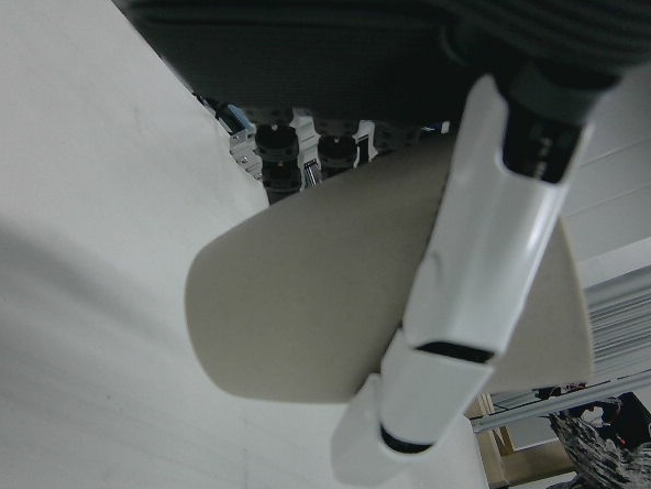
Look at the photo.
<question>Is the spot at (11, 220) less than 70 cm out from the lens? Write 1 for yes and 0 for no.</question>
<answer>1</answer>
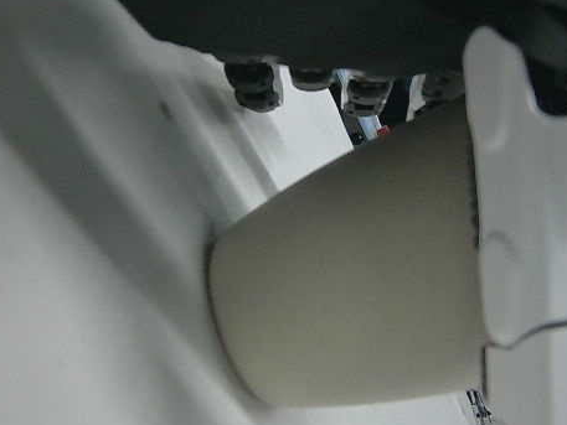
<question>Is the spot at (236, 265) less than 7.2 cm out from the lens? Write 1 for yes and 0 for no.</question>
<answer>0</answer>
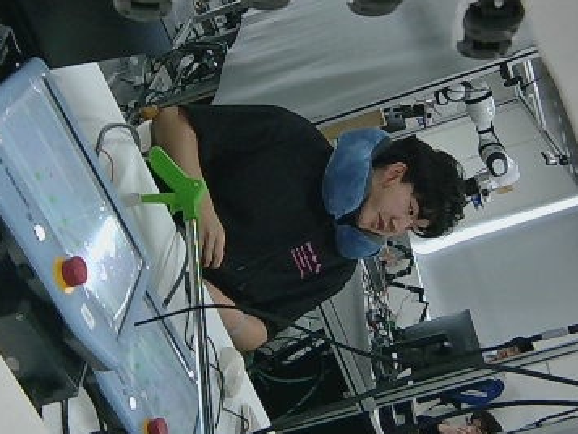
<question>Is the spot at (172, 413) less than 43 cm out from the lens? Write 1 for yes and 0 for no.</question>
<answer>0</answer>
